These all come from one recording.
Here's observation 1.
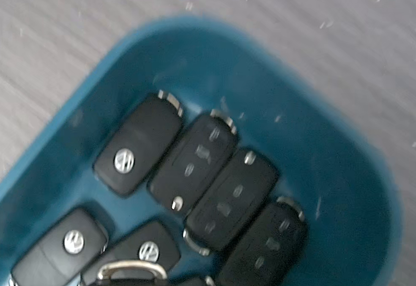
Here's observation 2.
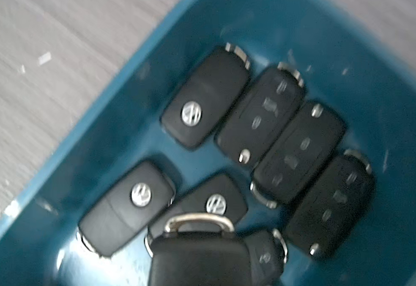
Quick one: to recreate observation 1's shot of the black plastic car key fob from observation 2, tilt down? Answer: no
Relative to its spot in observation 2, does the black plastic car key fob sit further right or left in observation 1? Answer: left
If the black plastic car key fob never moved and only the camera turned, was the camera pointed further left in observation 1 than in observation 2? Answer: no
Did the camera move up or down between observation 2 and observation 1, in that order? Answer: up
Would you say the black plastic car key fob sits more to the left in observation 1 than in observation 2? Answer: yes
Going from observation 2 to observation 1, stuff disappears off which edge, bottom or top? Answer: bottom
